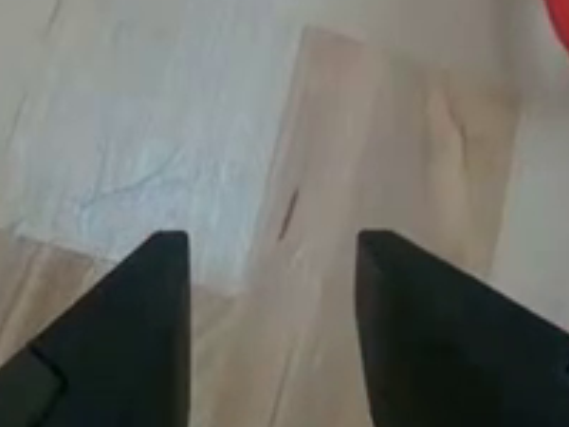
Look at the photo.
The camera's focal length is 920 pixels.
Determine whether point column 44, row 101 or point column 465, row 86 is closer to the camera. The nearer one is point column 44, row 101.
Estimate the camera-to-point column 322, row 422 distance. Estimated at 155 mm.
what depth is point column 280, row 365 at 153 mm.
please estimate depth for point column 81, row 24 About 147 mm.
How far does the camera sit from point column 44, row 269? 142 mm or so.
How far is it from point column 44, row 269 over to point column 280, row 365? Looks like 41 mm.
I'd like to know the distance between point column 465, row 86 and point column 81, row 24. Estimated: 69 mm.
